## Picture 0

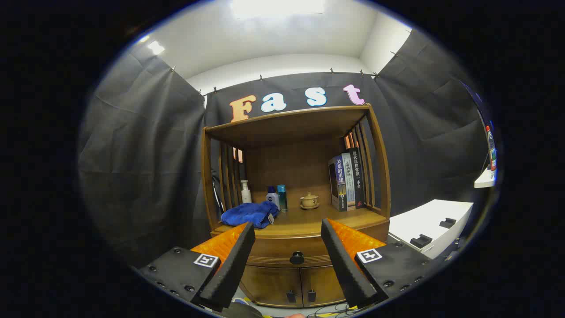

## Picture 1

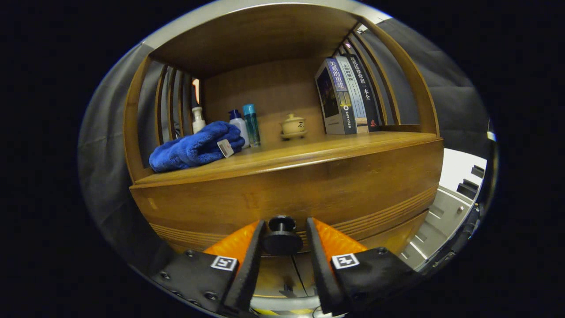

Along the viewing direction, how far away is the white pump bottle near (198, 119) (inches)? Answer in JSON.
{"estimate_in": 15.4}
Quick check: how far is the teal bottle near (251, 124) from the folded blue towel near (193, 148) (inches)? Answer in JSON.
{"estimate_in": 10.4}
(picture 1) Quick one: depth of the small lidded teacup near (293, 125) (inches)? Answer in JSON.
{"estimate_in": 16.1}
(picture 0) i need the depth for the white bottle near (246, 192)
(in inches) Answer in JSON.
{"estimate_in": 26.4}
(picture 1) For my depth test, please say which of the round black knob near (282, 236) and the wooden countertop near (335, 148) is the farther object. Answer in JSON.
{"estimate": "wooden countertop"}
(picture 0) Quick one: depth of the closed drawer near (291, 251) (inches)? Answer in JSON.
{"estimate_in": 13.8}
